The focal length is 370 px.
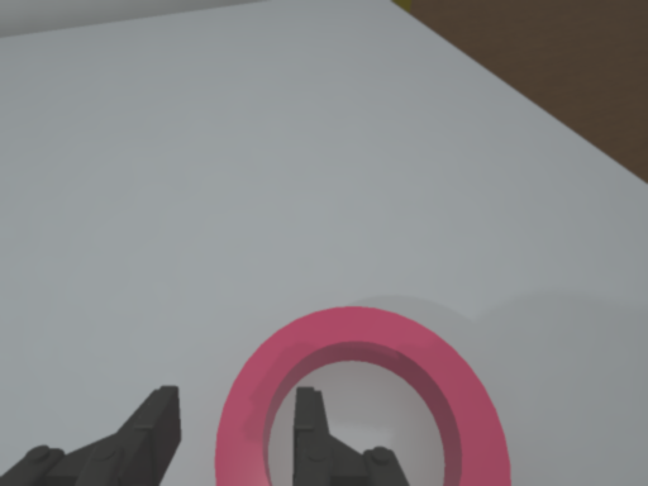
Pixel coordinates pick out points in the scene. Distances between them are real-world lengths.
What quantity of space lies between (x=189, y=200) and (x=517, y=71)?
255.7cm

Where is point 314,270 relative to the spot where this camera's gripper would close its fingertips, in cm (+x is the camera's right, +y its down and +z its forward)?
(2.1, -3.8, 10.1)

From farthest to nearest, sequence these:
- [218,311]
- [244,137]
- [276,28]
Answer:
1. [276,28]
2. [244,137]
3. [218,311]

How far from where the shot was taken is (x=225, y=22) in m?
0.429

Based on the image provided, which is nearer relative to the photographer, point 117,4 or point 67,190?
point 67,190

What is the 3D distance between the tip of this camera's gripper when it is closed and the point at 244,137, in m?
0.228

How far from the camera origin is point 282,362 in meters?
0.161

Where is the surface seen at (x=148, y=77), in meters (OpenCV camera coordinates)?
(-0.164, -0.154, 0.349)

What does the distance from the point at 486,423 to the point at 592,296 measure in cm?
11.7

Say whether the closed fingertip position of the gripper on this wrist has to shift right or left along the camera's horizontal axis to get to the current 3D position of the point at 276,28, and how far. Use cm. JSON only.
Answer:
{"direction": "left", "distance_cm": 2.6}

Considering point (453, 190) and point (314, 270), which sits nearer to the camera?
point (314, 270)

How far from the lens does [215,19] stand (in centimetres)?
43.3

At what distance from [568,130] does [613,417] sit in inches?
9.20

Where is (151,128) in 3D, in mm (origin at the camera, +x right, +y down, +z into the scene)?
(-139, -92, 301)

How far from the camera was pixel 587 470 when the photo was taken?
0.159 m

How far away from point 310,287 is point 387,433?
0.083 m

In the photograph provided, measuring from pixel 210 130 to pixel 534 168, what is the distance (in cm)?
25.2

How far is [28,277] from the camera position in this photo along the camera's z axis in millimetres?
212

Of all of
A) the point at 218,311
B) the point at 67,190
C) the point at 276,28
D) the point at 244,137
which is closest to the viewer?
the point at 218,311

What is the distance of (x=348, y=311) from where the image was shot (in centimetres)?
17.6

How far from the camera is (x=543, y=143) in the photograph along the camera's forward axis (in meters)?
0.301

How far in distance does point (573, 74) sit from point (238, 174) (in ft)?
8.838

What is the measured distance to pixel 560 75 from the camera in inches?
87.83

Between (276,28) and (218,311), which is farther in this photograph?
(276,28)

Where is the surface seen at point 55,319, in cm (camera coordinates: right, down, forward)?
(-14.1, 4.0, 19.7)

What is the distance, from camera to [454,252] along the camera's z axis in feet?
0.755
